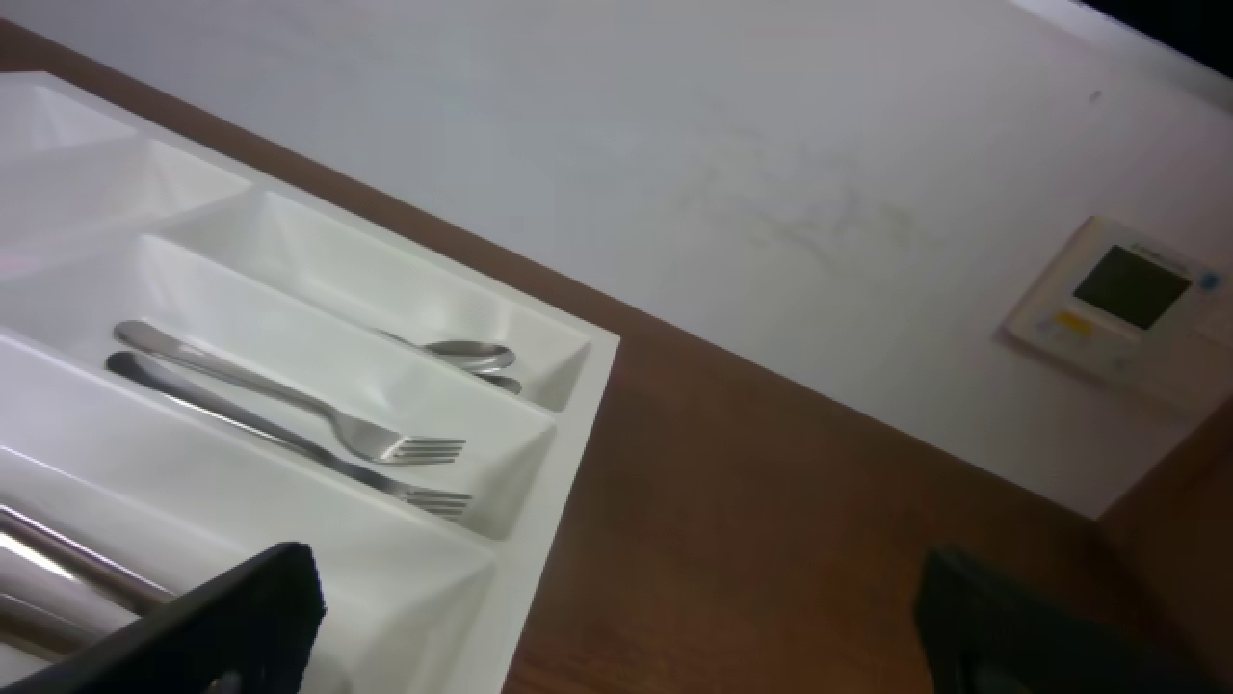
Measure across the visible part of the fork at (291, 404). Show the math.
Physical size ≈ 17.8 cm
Edge pixels: (118, 340), (447, 462)
Size in the image = √((447 - 118)² + (462 - 340)²) = 351 px
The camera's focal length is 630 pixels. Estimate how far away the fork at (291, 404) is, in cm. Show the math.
Depth = focal length × physical size / size in the image = 630 × 17.8 / 351 = 31.9 cm
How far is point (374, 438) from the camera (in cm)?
32.9
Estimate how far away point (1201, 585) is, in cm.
55.8
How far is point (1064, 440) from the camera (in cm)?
63.5
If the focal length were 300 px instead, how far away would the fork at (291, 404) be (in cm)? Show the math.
Depth = focal length × physical size / size in the image = 300 × 17.8 / 351 = 15.2 cm
